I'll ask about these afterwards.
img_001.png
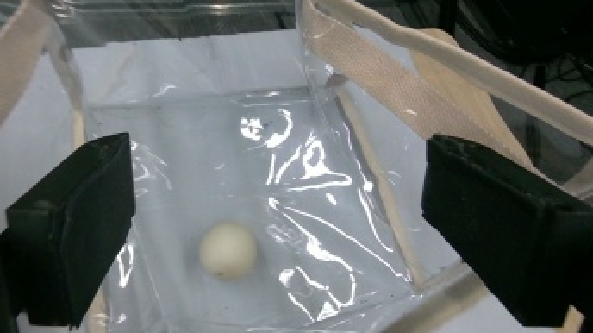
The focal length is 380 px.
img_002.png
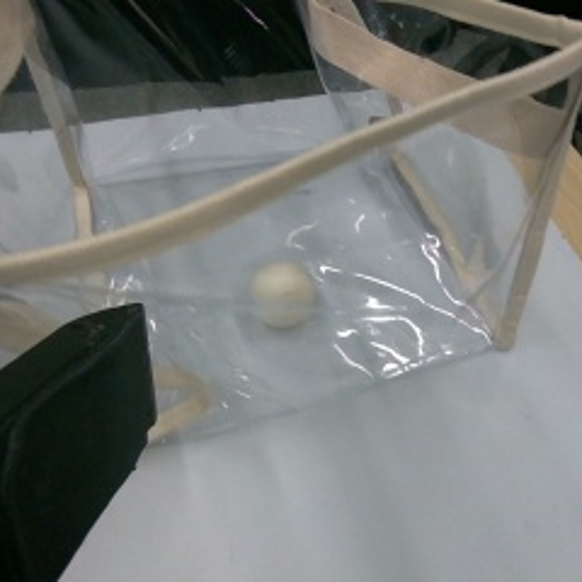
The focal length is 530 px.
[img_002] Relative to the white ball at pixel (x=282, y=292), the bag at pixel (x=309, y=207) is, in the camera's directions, 13 millimeters to the right, 64 millimeters up and 47 millimeters forward.
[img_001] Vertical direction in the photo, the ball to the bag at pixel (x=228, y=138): up.
